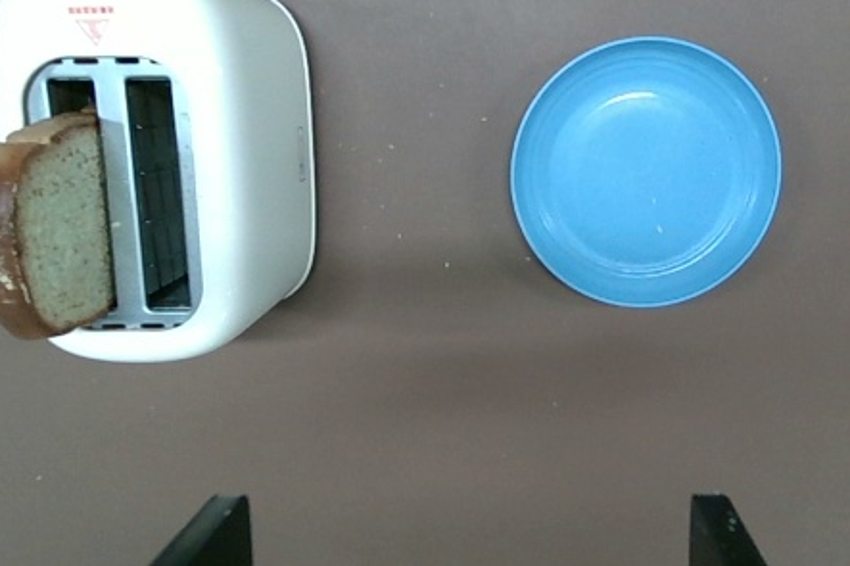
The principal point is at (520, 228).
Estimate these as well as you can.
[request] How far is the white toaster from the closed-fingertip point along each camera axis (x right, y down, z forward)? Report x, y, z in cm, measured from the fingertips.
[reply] (-16.4, -15.0, 22.6)
